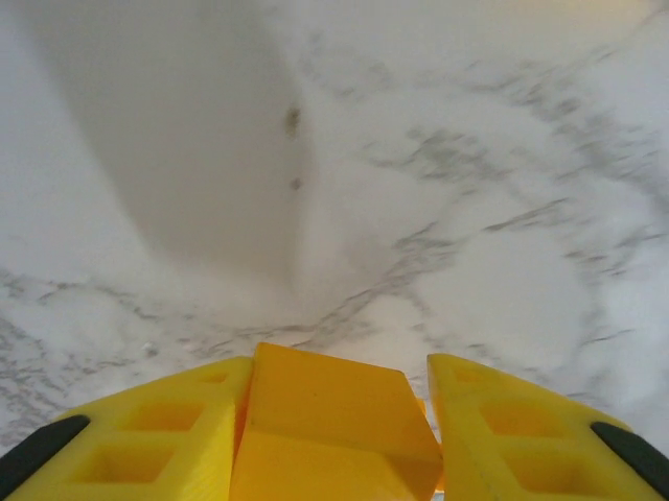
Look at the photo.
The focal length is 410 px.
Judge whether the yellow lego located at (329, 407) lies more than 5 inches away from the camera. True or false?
false
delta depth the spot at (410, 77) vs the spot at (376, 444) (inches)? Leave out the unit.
1.4
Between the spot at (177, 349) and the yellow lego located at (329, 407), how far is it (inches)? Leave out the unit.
2.2
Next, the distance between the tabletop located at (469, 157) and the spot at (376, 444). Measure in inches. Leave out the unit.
3.2
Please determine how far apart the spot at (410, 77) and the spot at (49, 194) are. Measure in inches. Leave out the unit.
3.9
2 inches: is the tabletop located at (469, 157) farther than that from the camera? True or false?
true
